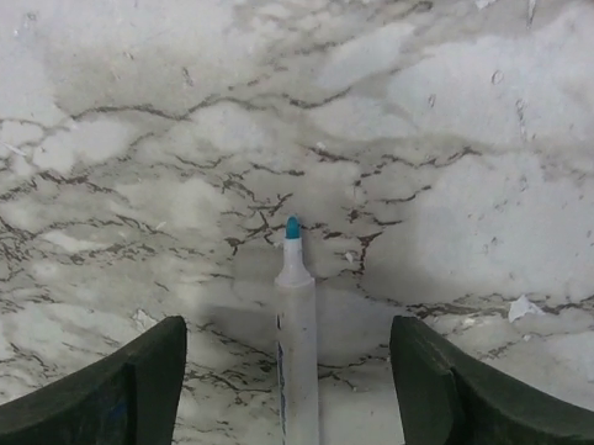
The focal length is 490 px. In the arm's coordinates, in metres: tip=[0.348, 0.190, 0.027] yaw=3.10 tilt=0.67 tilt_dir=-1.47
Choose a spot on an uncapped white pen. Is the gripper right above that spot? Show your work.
Uncapped white pen: at (297, 400)
Going straight down, the gripper lands at: (291, 321)
Offset right in the picture ≈ 0.001 m
Offset up in the picture ≈ -0.028 m
Picture right, in the arm's axes = (cos(yaw), sin(yaw)) = (cos(3.10), sin(3.10)) = (-0.999, 0.042)
Picture up, in the arm's axes = (-sin(yaw), cos(yaw)) = (-0.042, -0.999)
Move = offset right * picture right + offset up * picture up = 0.001 * (-0.999, 0.042) + (-0.028) * (-0.042, -0.999) = (0.000, 0.028) m
New position = tip + move = (0.348, 0.190) + (0.000, 0.028) = (0.348, 0.218) m
Distance to move = sqrt(0.000^2 + 0.028^2) = 0.028 m
Lined up (within 0.02 m)? 0.028 >= 0.02, so no
